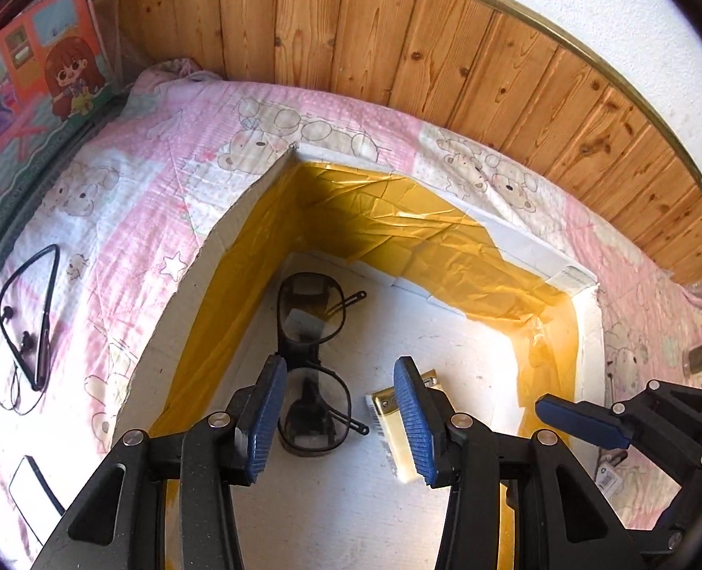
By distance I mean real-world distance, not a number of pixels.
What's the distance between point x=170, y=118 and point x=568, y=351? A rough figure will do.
52 centimeters.
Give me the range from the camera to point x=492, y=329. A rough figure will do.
25 centimeters.
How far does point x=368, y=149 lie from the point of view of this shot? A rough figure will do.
33 centimeters.
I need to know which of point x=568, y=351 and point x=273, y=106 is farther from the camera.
Point x=273, y=106.
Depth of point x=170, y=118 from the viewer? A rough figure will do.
32 centimeters.
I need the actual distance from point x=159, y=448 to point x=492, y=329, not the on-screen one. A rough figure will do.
27 centimeters.
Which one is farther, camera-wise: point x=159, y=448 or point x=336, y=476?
Point x=336, y=476.
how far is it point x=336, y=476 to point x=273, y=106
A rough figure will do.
41 centimeters.
